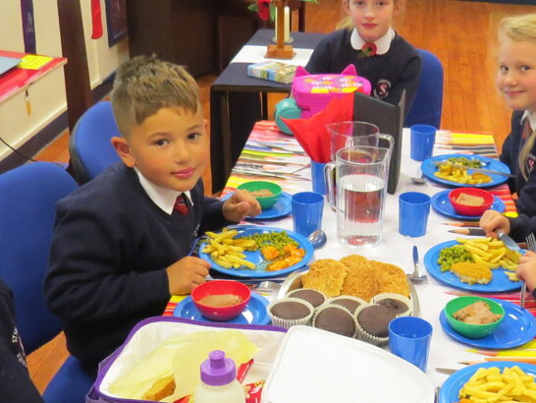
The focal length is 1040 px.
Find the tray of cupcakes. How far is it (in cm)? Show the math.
Position in the image: (346, 298)
Opposite edges: (268, 307), (416, 297)
Apparent size = sqrt((416 - 268)**2 + (307 - 297)**2) = 148 px
True size ~ 23.2 cm
Distance = focal length * true size / apparent size = 1040 * 23.2 / 148 = 163.0 cm
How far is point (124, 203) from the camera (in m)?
1.816
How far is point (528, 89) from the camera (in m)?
2.349
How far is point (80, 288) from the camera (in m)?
1.767
